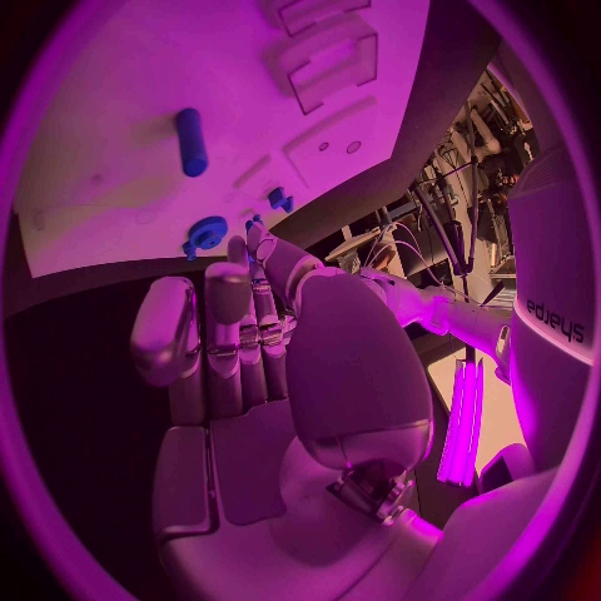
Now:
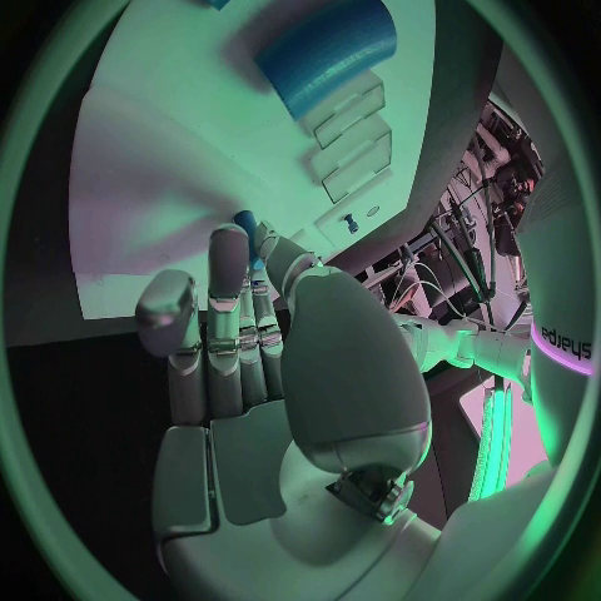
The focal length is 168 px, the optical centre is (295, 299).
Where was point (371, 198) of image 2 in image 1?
[352, 129]
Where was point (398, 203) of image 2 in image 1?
[382, 148]
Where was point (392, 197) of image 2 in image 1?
[376, 136]
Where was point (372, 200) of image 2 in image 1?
[353, 132]
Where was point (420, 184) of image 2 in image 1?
[407, 133]
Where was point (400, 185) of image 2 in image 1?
[385, 125]
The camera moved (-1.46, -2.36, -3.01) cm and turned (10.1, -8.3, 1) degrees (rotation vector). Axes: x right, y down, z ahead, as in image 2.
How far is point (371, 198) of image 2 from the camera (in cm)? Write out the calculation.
In image 1: (352, 129)
Lens distortion: too large to triangulate
Estimated depth ≈ 19.5 cm
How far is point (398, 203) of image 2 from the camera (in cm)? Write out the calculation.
In image 1: (382, 148)
Lens distortion: too large to triangulate
Estimated depth ≈ 25.1 cm
